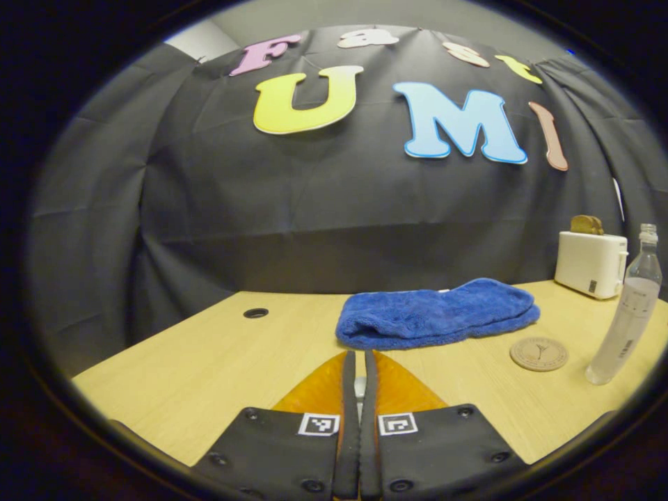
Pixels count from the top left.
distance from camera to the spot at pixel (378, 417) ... 60mm
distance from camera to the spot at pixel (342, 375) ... 100mm
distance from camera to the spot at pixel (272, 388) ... 212mm
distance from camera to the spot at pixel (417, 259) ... 531mm
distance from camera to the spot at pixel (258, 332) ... 367mm
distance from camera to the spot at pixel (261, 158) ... 534mm
